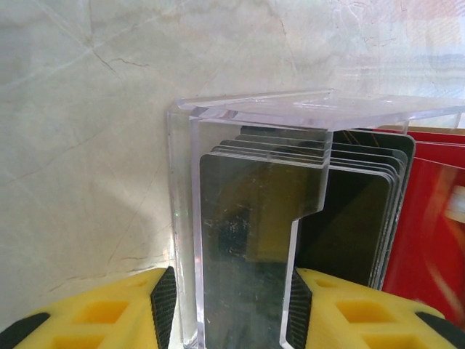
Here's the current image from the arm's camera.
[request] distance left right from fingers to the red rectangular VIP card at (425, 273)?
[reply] right: 67 mm
